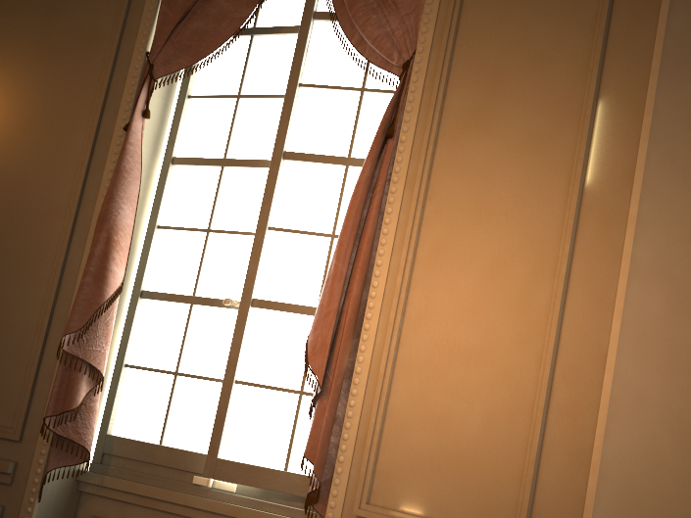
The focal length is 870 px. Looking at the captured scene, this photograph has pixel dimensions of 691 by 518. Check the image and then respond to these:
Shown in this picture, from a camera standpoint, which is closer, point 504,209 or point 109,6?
point 504,209

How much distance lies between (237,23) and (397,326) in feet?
5.35

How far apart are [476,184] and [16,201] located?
2.09 meters

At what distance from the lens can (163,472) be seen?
361 cm

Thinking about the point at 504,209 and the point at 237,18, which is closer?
the point at 504,209

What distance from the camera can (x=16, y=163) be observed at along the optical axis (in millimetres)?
3948

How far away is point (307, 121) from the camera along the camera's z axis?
12.0 ft

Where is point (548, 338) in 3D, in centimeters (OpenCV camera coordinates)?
(59, 23, 246)

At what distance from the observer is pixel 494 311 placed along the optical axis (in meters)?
2.68

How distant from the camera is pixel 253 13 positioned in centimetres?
381

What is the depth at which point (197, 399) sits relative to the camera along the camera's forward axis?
12.0 feet

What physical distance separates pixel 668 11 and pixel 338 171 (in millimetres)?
1482

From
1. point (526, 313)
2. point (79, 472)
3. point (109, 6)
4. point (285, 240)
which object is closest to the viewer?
point (526, 313)

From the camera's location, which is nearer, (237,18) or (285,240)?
(285,240)

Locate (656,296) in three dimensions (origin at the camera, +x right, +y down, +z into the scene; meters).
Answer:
(0.86, 0.10, 2.33)

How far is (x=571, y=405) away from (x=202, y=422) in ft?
5.80

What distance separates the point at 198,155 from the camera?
400cm

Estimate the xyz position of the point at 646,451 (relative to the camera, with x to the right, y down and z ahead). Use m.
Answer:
(0.81, 0.52, 2.25)

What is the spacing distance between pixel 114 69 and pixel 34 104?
1.25ft

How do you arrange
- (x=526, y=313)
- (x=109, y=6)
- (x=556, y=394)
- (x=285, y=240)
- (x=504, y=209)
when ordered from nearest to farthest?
(x=556, y=394) → (x=526, y=313) → (x=504, y=209) → (x=285, y=240) → (x=109, y=6)

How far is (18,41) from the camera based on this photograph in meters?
4.08

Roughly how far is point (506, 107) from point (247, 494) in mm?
1768

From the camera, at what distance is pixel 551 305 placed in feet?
8.17
